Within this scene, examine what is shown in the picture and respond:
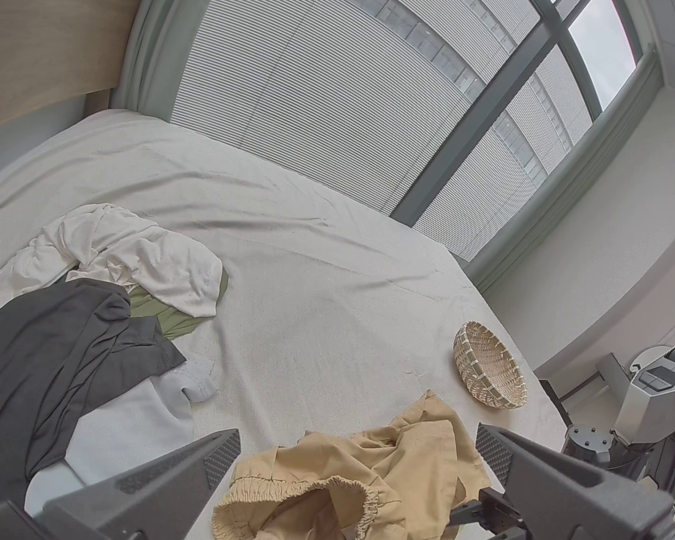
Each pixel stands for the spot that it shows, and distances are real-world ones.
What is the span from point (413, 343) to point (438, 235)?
1.25 m

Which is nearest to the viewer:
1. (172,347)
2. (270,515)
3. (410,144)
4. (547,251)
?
(270,515)

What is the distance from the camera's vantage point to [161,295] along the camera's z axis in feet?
1.06

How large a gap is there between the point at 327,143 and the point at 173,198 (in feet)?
2.94

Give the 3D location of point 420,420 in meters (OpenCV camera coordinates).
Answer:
(0.135, 0.243, 0.353)

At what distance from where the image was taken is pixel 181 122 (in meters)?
0.96

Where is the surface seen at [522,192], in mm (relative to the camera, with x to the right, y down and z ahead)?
(1283, -583, 1508)

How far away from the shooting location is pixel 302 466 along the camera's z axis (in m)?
0.22

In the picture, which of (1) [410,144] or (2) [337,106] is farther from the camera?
(1) [410,144]

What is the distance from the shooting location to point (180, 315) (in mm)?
330

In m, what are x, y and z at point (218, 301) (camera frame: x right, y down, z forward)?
(-0.197, 0.048, 0.394)

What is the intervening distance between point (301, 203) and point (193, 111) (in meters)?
0.70

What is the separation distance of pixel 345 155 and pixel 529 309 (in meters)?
1.73

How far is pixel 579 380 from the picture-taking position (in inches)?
62.39

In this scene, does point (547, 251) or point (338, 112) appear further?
point (547, 251)

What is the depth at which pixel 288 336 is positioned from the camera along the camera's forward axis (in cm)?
41.4

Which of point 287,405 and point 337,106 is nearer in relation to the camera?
point 287,405

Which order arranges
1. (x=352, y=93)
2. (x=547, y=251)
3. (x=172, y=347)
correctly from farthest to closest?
(x=547, y=251)
(x=352, y=93)
(x=172, y=347)

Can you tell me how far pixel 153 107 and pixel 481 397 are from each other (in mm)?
1494

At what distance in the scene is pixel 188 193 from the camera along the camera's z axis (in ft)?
1.85

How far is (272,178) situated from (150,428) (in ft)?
2.91

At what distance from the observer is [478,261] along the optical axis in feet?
5.78

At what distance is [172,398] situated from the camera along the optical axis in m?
0.23
